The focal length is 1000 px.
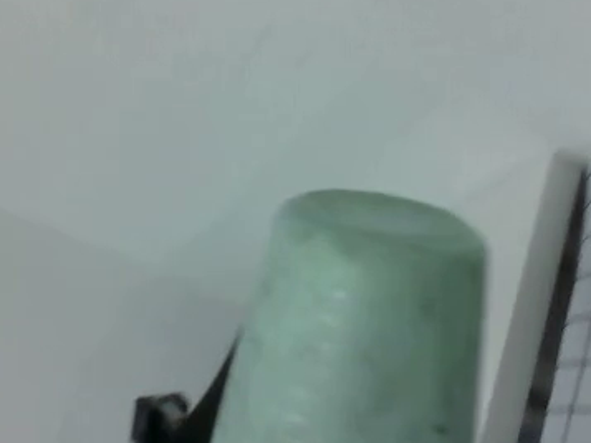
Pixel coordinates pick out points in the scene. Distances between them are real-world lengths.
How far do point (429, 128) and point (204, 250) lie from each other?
476mm

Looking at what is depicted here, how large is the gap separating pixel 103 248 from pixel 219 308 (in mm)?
198

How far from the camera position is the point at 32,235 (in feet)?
4.500

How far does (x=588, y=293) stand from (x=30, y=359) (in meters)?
0.833

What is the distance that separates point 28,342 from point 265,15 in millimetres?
722

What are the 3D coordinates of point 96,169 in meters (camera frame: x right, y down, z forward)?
(-0.232, -0.061, 1.160)

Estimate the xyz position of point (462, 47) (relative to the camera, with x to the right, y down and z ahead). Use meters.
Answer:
(0.129, -0.136, 0.792)

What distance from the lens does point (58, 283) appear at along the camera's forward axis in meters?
1.381

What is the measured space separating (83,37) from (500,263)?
42.6 centimetres

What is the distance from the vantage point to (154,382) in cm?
141.9

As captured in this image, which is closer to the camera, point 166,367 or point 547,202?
point 547,202

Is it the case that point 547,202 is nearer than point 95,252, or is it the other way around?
point 547,202

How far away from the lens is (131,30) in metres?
0.874

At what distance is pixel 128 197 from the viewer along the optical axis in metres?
1.209

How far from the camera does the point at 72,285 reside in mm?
1389

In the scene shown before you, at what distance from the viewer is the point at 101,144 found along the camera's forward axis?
3.606ft

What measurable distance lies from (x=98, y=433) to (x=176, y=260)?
0.271m

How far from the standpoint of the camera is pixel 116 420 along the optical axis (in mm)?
1393

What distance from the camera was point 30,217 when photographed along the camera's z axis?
1.347m

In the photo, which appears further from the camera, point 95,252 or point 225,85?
point 95,252

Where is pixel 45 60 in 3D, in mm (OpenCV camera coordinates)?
(-242, -157, 964)
